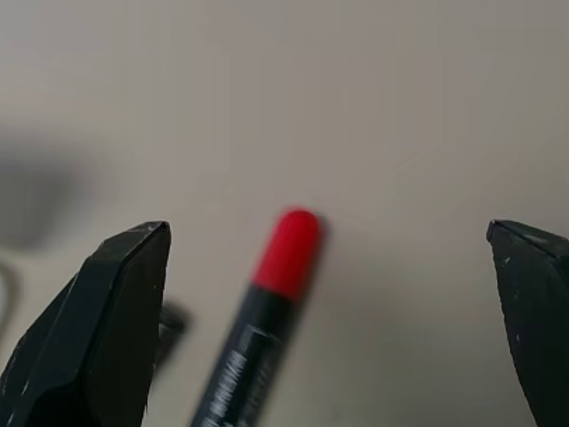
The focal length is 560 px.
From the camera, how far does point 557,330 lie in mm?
92

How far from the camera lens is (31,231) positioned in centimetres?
23.2

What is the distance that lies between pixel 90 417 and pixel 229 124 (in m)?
0.163

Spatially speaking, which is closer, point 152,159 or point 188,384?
point 188,384

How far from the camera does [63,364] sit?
0.076 metres

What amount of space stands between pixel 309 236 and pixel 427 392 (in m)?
0.066

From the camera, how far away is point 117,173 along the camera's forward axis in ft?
0.763

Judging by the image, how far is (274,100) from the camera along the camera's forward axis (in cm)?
22.6

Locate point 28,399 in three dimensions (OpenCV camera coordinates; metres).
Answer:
(-0.033, 0.024, 0.071)

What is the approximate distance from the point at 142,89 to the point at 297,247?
104mm

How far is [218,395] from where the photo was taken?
7.14 inches

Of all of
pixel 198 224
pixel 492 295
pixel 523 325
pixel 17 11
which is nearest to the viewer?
pixel 523 325

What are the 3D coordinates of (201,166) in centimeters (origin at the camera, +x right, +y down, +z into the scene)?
(-3.4, -1.9, 22.4)

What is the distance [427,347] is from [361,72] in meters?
0.110

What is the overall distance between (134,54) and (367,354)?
6.54 inches

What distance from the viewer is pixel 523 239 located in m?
0.108

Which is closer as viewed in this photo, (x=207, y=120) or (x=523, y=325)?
(x=523, y=325)

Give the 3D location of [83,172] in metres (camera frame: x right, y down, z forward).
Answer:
(-0.087, -0.018, 0.238)

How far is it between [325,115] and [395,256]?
63mm

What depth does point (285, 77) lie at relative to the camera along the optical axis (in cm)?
22.9

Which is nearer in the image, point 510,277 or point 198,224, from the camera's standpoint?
point 510,277

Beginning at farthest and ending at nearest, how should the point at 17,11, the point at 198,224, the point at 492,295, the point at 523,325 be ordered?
the point at 17,11, the point at 198,224, the point at 492,295, the point at 523,325

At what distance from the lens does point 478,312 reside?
7.24 inches
